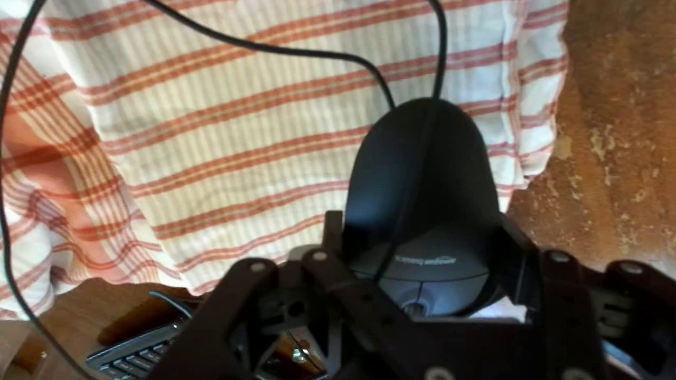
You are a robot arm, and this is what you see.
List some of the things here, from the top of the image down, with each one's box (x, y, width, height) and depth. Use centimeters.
- striped cloth: [2, 0, 566, 312], 20.6 cm
- black keyboard: [86, 319, 100, 61], 34.5 cm

